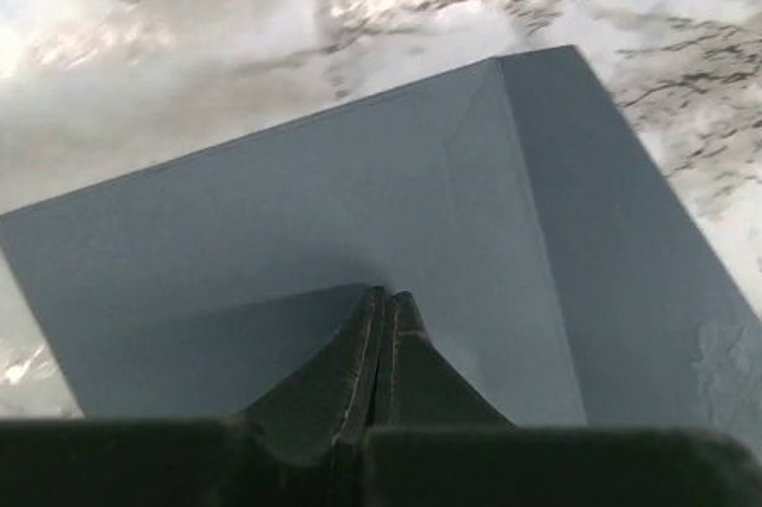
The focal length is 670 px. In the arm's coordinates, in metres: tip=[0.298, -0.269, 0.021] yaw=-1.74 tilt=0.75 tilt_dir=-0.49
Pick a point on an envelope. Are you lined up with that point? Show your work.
Envelope: at (548, 249)
Going straight down, the gripper lands at: (381, 299)
Gap right in the picture ≈ 0.042 m
Gap up in the picture ≈ 0.009 m
Picture right, in the arm's axes = (cos(yaw), sin(yaw)) = (cos(-1.74), sin(-1.74)) = (-0.168, -0.986)
Picture up, in the arm's axes = (-sin(yaw), cos(yaw)) = (0.986, -0.168)
Move = gap right · picture right + gap up · picture up = 0.042 · (-0.168, -0.986) + 0.009 · (0.986, -0.168) = (0.002, -0.043) m
Target = tip + move = (0.298, -0.269) + (0.002, -0.043) = (0.300, -0.312) m
Length of the move = √(0.002² + (-0.043)²) = 0.043 m
Lined up (within 0.02 m)? 0.043 ≥ 0.02, so no
